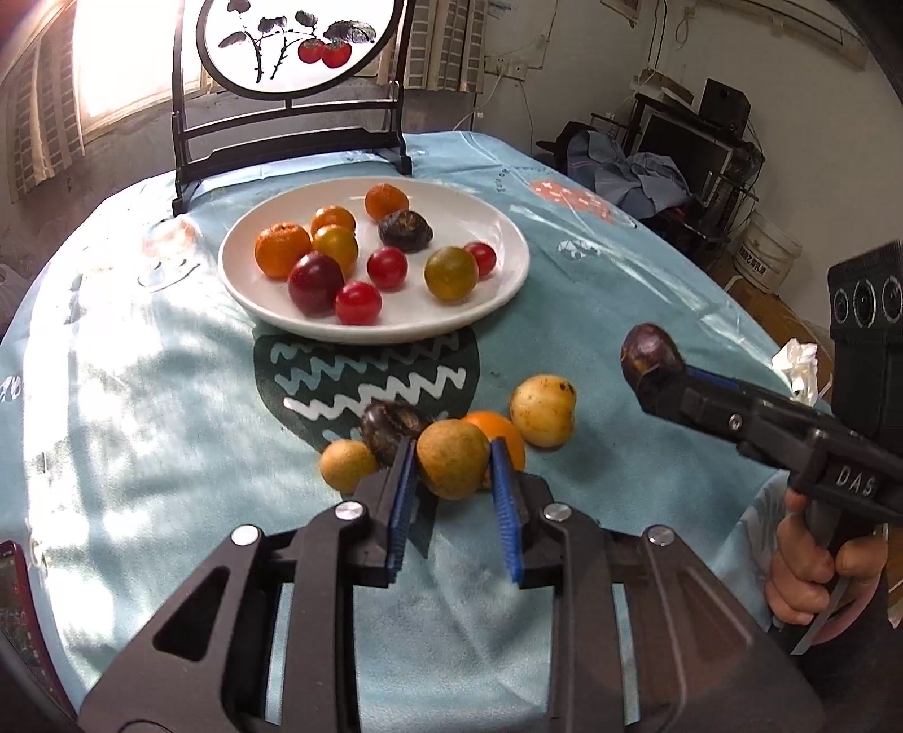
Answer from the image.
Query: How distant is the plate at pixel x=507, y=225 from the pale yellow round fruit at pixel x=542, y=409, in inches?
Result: 7.9 inches
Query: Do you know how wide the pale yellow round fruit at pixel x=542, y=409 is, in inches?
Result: About 1.4 inches.
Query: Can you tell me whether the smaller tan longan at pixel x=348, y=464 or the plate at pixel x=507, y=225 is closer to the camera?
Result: The smaller tan longan is closer.
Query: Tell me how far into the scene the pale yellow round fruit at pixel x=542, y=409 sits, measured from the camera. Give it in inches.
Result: Depth: 6.8 inches.
